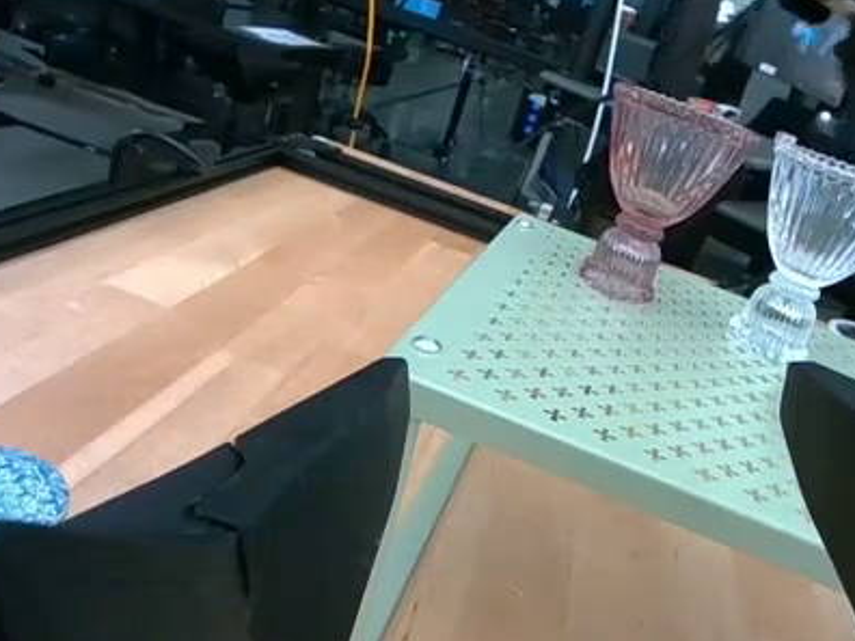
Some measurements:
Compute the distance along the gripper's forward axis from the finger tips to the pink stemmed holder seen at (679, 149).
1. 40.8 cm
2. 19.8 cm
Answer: 2
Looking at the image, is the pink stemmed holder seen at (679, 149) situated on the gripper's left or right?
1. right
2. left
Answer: 1
